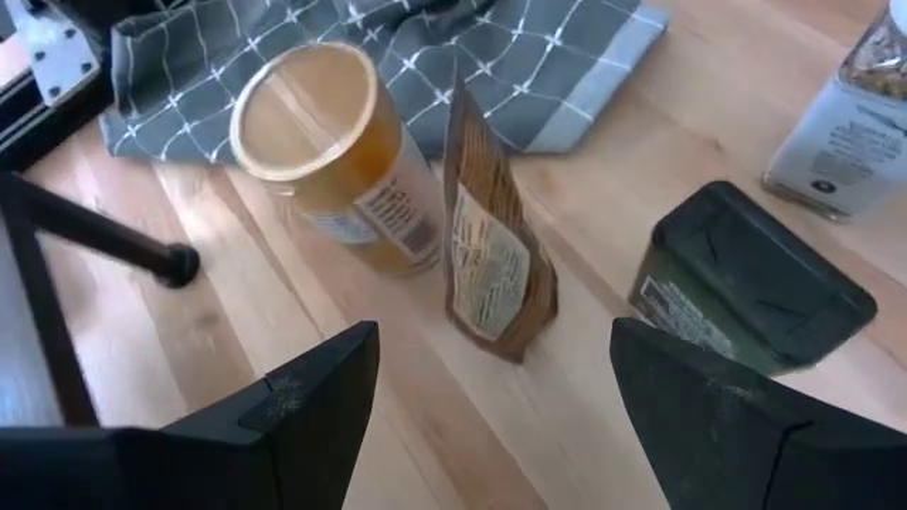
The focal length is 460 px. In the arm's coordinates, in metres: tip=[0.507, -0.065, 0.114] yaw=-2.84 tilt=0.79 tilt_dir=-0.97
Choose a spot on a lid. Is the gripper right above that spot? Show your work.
Lid: at (303, 111)
Spot straight below the gripper: (551, 392)
Offset right in the image ≈ -0.068 m
Offset up in the image ≈ 0.088 m
Image right, in the arm's axes = (cos(yaw), sin(yaw)) = (cos(-2.84), sin(-2.84)) = (-0.955, -0.297)
Image up, in the arm's axes = (-sin(yaw), cos(yaw)) = (0.297, -0.955)
Move = offset right * image right + offset up * image up = -0.068 * (-0.955, -0.297) + 0.088 * (0.297, -0.955) = (0.091, -0.064) m
Goal = tip + move = (0.507, -0.065) + (0.091, -0.064) = (0.598, -0.129) m
Distance to move = sqrt(0.091^2 + (-0.064)^2) = 0.111 m
Lined up (within 0.02 m)? 0.111 >= 0.02, so no
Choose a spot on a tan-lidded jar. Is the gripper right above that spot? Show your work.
Tan-lidded jar: at (319, 136)
Spot straight below the gripper: (551, 392)
Offset right in the image ≈ -0.060 m
Offset up in the image ≈ 0.075 m
Image right, in the arm's axes = (cos(yaw), sin(yaw)) = (cos(-2.84), sin(-2.84)) = (-0.955, -0.297)
Image up, in the arm's axes = (-sin(yaw), cos(yaw)) = (0.297, -0.955)
Move = offset right * image right + offset up * image up = -0.060 * (-0.955, -0.297) + 0.075 * (0.297, -0.955) = (0.080, -0.054) m
Goal = tip + move = (0.507, -0.065) + (0.080, -0.054) = (0.587, -0.119) m
Distance to move = sqrt(0.080^2 + (-0.054)^2) = 0.097 m
Lined up (within 0.02 m)? 0.097 >= 0.02, so no
